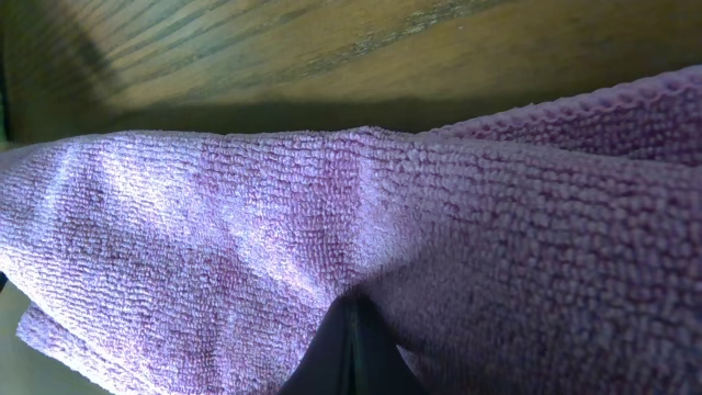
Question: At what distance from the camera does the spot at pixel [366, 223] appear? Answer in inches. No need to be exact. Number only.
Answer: 3

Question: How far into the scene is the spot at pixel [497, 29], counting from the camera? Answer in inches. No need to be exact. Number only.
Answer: 3

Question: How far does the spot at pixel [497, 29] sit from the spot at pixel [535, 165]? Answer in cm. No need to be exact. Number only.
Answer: 3

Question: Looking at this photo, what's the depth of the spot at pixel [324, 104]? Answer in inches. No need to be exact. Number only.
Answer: 4

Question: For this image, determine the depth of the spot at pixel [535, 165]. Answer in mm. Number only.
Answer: 63

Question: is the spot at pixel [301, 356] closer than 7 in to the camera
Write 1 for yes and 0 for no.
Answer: 1

